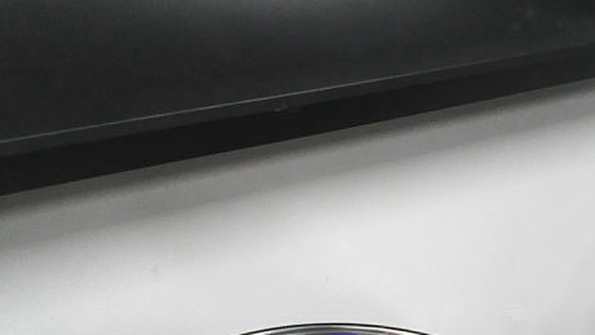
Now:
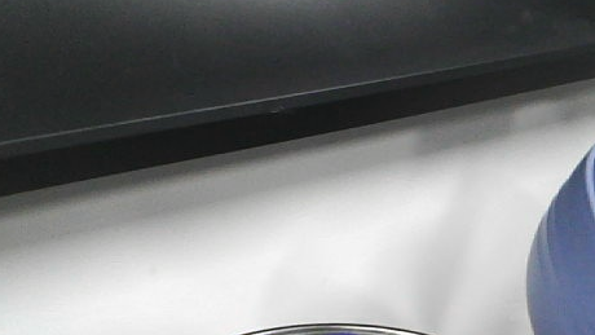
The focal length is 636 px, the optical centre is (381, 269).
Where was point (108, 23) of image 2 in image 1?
[108, 21]
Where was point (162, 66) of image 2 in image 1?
[163, 64]
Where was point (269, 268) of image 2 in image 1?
[270, 267]
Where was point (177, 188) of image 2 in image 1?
[178, 187]
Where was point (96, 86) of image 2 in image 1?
[96, 84]
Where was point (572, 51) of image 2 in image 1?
[575, 49]
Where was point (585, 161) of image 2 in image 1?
moved
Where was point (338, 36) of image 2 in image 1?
[340, 35]
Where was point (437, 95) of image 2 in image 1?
[440, 93]
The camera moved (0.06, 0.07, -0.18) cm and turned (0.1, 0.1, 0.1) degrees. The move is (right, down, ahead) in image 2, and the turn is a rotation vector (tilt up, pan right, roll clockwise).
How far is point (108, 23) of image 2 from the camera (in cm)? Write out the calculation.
Match in image 1: (108, 21)
Lens distortion: small
With the camera's turn undone = (108, 21) rotated by (-0.1, -0.1, -0.1) degrees = (106, 23)
Disparity in x = 106 - 108 = -2 px, too small to triangulate
Estimated depth ≈ 27.5 cm
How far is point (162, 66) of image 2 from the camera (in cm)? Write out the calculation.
Match in image 1: (163, 64)
Lens distortion: small
With the camera's turn undone = (163, 64) rotated by (-0.1, -0.1, -0.1) degrees = (162, 65)
Disparity in y = 65 - 66 = -1 px, too small to triangulate
Estimated depth ≈ 28.3 cm
